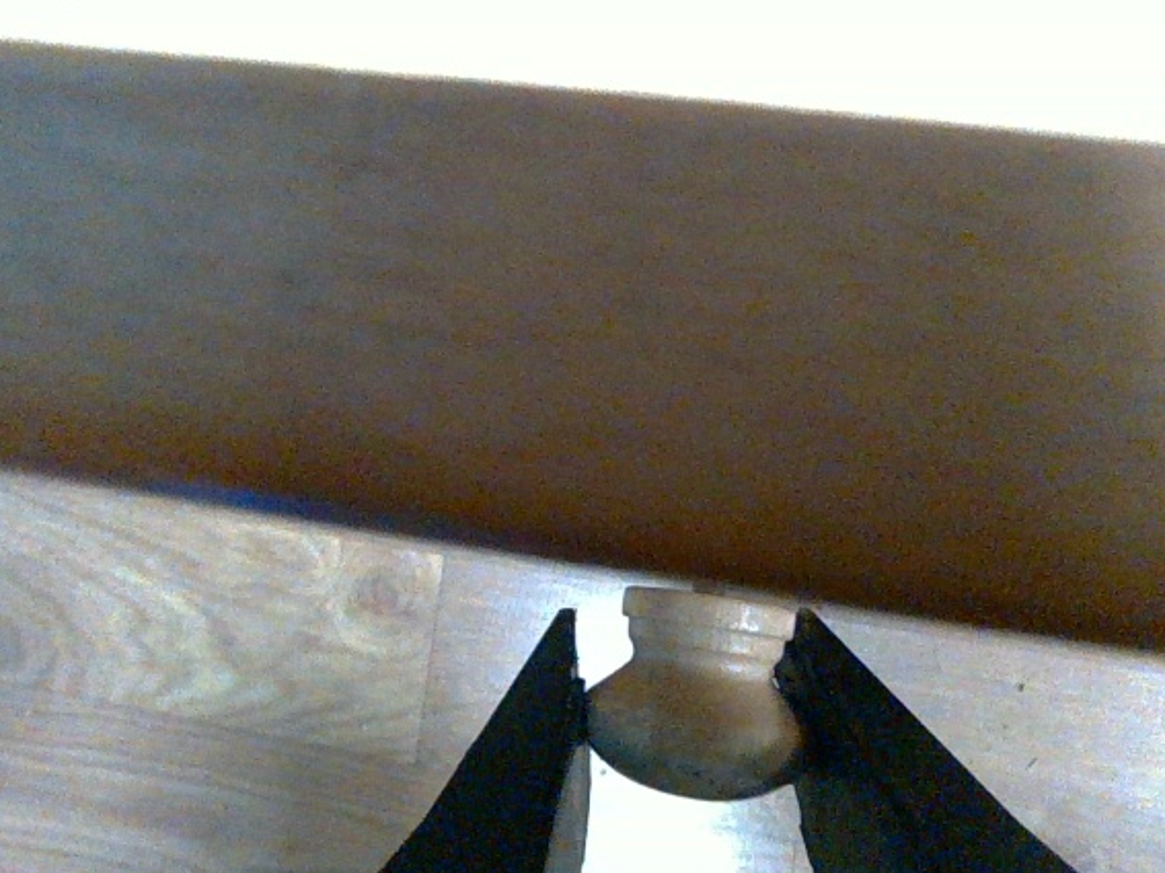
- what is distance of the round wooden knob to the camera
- ~7.9 cm
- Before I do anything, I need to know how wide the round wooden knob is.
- ~1.9 cm
